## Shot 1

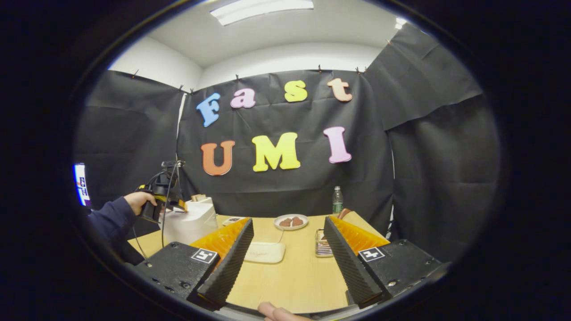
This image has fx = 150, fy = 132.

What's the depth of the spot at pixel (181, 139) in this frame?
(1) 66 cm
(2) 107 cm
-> 2
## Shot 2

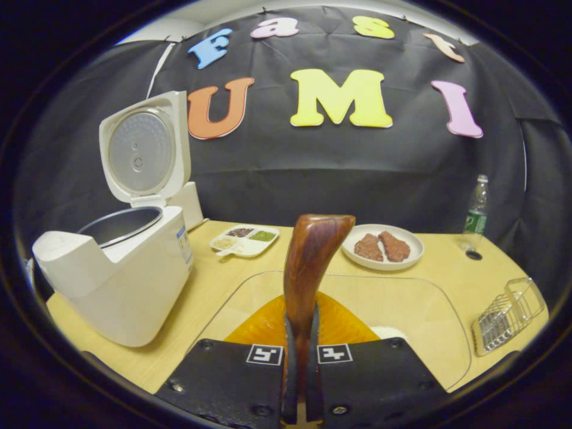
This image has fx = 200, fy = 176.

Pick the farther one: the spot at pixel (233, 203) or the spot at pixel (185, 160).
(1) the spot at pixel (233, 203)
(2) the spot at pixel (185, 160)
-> 1
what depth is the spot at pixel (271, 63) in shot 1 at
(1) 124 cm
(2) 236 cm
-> 1
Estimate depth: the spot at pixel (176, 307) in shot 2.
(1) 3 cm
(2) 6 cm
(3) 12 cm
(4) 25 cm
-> 4
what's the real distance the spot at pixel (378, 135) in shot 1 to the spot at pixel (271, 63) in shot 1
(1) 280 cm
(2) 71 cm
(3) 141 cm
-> 3
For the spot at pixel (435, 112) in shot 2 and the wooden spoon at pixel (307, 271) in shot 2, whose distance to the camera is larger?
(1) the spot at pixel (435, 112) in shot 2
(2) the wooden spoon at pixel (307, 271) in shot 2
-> 1
